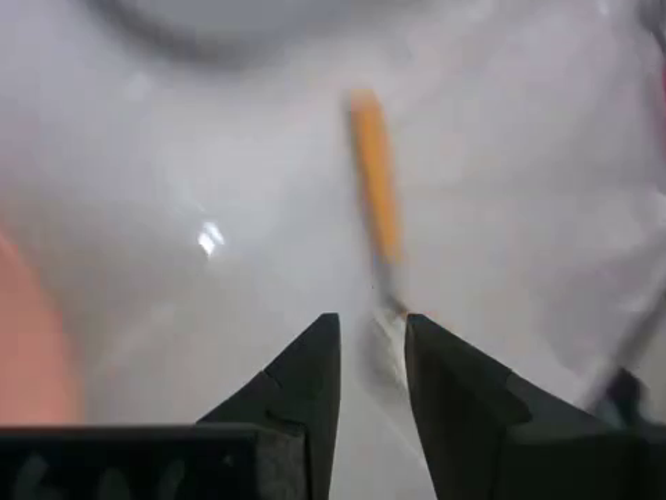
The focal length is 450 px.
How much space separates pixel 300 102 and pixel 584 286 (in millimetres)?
299

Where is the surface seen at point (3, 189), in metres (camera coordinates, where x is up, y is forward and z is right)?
(0.028, 0.205, -0.152)

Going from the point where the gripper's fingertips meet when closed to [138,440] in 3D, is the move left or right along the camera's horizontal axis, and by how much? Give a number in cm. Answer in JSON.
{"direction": "left", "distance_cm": 2.5}

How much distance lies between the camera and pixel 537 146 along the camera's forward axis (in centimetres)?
35.7

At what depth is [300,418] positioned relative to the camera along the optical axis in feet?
0.192

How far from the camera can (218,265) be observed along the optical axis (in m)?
0.252

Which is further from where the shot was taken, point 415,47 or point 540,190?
point 540,190

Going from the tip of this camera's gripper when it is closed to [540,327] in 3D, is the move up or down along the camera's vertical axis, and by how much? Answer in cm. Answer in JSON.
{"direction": "down", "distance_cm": 4.4}

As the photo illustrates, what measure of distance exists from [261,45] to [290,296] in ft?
0.477

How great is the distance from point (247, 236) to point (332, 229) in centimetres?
5.4

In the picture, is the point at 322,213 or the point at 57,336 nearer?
the point at 57,336

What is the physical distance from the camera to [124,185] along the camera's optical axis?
8.97 inches

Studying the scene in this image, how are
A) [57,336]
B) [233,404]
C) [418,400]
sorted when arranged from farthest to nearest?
[57,336] → [418,400] → [233,404]

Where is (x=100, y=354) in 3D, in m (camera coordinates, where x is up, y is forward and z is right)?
(-0.054, 0.229, -0.119)

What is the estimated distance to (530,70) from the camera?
0.348 m

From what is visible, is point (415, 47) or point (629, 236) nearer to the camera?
point (415, 47)

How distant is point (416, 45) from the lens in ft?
0.980

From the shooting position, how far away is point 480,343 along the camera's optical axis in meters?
0.342

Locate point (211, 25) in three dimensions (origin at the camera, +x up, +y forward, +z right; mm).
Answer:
(116, 232, -63)

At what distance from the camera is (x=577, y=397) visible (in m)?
0.399

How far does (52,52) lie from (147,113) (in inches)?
1.88

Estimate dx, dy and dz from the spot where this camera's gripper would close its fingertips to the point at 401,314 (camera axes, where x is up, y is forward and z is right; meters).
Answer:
(-0.024, 0.198, 0.037)

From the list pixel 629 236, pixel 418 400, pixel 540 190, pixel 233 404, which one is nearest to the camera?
pixel 233 404

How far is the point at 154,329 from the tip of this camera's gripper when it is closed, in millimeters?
169

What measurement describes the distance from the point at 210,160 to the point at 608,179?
0.351m

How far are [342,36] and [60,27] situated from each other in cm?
15.1

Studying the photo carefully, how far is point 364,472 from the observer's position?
0.303 meters
